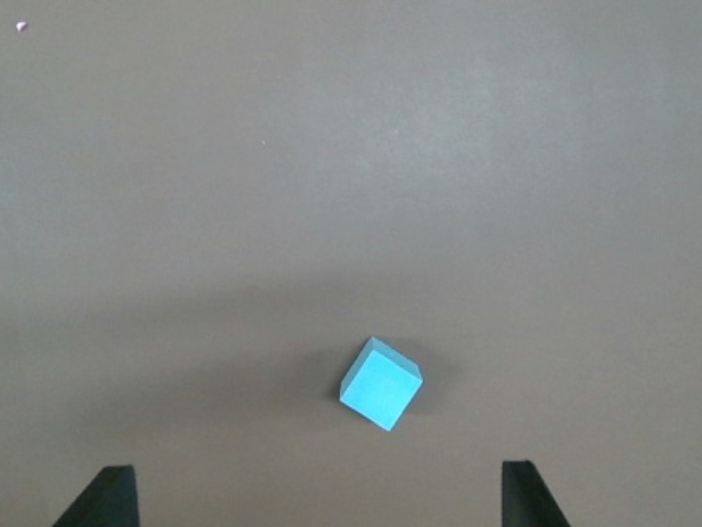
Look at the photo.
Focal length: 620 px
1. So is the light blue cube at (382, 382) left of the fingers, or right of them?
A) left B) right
B) right
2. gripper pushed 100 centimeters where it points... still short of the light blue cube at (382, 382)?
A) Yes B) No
B) No
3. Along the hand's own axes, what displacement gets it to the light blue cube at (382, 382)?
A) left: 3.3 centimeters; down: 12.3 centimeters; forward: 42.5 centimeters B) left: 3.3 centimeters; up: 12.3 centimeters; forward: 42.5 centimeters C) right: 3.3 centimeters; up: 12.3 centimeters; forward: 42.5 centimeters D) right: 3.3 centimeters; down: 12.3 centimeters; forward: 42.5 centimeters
D) right: 3.3 centimeters; down: 12.3 centimeters; forward: 42.5 centimeters
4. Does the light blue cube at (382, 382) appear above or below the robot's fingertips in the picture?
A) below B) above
B) above
